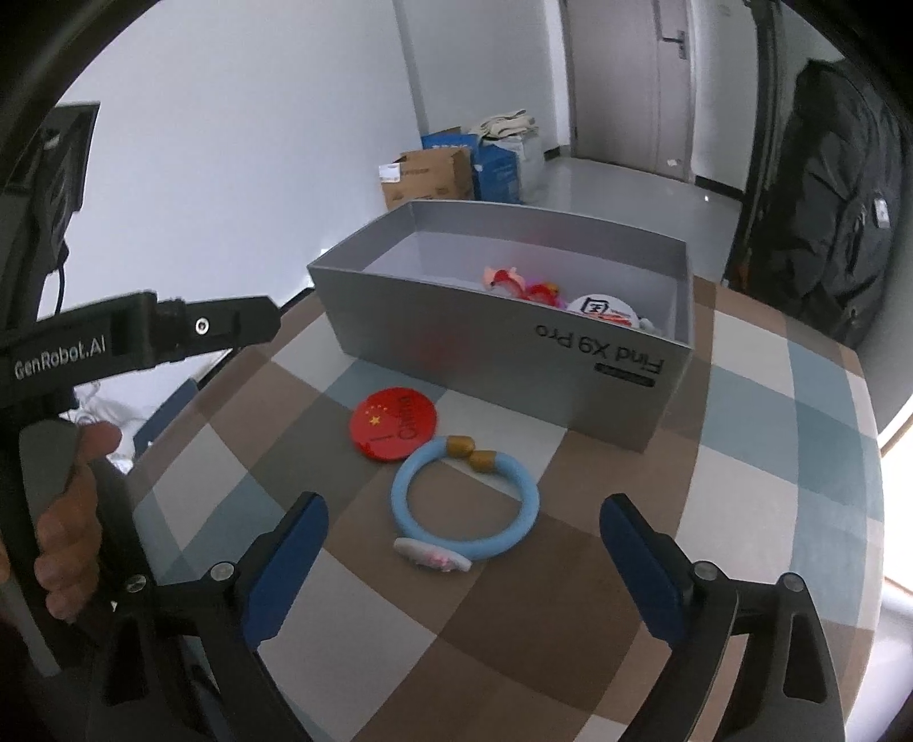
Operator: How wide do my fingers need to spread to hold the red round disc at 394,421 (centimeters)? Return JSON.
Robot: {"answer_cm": 4.1}
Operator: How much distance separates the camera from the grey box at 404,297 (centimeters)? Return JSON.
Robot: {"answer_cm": 14.3}
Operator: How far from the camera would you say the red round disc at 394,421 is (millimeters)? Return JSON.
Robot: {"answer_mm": 163}
